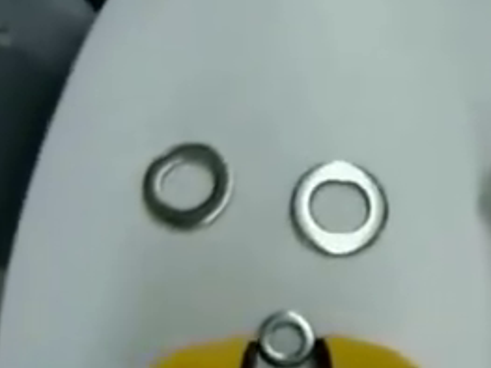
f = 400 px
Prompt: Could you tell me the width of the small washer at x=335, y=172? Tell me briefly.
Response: About 3.6 centimeters.

